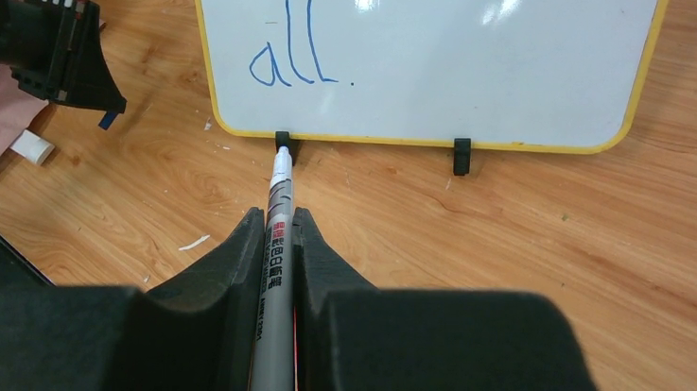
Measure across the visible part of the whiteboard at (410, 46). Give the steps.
True span ~ 34.2 cm
Edges: (203, 46), (653, 46)
Apparent span = 653 - 203 = 450 px
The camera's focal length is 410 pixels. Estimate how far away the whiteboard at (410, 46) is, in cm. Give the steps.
Depth = focal length * true span / apparent span = 410 * 34.2 / 450 = 31.2 cm
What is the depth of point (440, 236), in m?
0.338
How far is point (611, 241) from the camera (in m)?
0.303
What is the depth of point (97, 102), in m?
0.413
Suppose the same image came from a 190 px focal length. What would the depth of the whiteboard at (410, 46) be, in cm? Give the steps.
Depth = focal length * true span / apparent span = 190 * 34.2 / 450 = 14.4 cm
